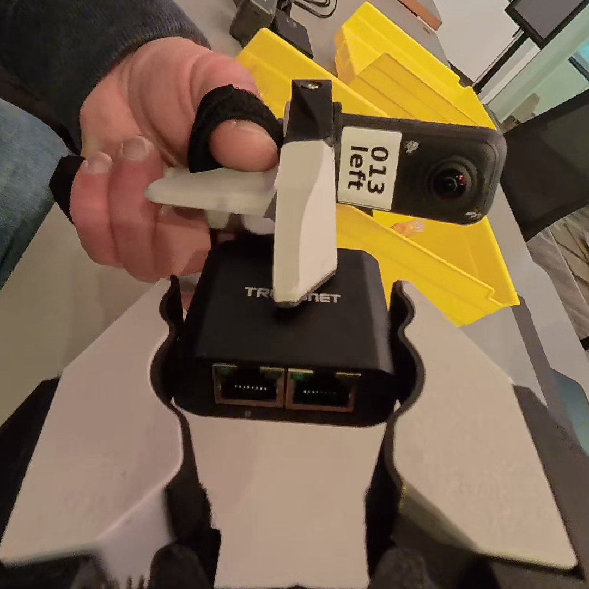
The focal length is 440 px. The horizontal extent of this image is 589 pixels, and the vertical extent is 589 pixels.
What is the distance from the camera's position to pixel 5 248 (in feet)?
0.955

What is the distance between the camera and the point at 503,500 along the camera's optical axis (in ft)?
0.216

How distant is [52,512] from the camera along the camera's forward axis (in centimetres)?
6.2

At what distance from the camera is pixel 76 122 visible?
231 millimetres

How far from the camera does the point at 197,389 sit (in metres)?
0.095

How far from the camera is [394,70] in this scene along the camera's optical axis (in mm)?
696

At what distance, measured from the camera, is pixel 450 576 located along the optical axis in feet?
0.210

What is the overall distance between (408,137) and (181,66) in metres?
0.107

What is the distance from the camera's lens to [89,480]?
0.067m

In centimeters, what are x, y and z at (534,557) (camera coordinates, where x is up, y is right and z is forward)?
(-3.7, 3.3, 5.9)

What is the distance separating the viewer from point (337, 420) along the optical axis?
9.8 centimetres

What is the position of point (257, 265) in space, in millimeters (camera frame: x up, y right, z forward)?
(7, -10, 120)

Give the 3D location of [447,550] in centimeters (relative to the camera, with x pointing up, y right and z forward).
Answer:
(-3.9, 2.3, 6.3)
